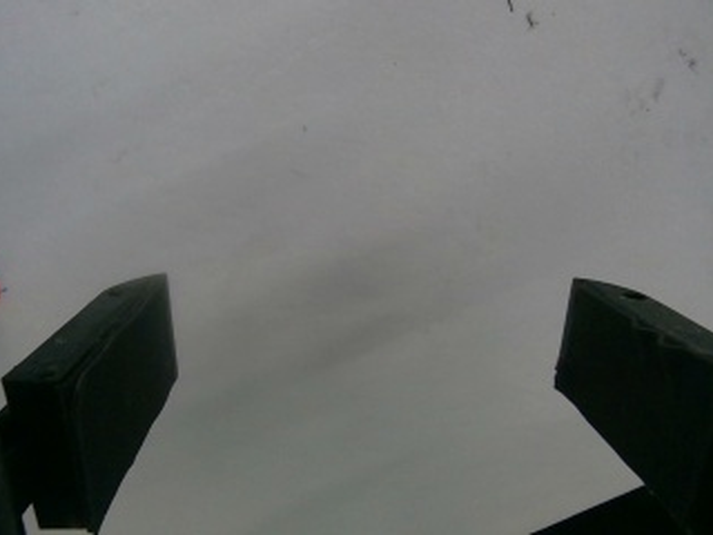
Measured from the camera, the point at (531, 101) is 15.7 cm away.
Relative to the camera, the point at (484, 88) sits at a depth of 15.6 cm.
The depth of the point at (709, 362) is 6.8 cm.
